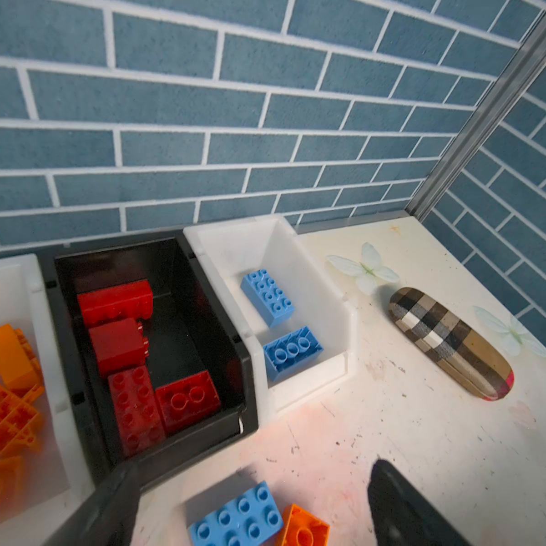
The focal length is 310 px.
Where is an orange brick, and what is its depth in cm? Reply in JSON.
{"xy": [300, 528], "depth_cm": 22.6}
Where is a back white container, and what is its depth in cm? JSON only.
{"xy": [237, 247], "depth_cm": 34.8}
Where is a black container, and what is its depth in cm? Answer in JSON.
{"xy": [191, 332], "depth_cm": 31.3}
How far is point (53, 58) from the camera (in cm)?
22.8
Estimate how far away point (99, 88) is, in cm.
25.5
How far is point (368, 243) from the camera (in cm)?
50.1
